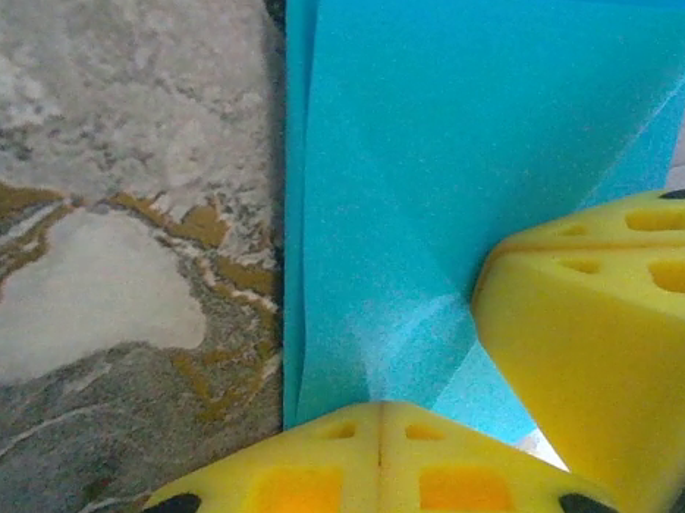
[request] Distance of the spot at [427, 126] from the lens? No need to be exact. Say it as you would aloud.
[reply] seventy-four millimetres
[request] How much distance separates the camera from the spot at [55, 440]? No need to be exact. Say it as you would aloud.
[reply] sixty-three millimetres
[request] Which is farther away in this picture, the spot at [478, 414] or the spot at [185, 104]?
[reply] the spot at [478, 414]
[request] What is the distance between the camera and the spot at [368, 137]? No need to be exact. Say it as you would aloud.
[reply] sixty-nine millimetres
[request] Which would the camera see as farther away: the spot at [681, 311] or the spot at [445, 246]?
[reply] the spot at [445, 246]
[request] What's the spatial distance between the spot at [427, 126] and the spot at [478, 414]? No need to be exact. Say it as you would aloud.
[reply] sixty-four millimetres
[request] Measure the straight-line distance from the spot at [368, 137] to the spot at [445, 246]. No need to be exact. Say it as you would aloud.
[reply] twenty-five millimetres
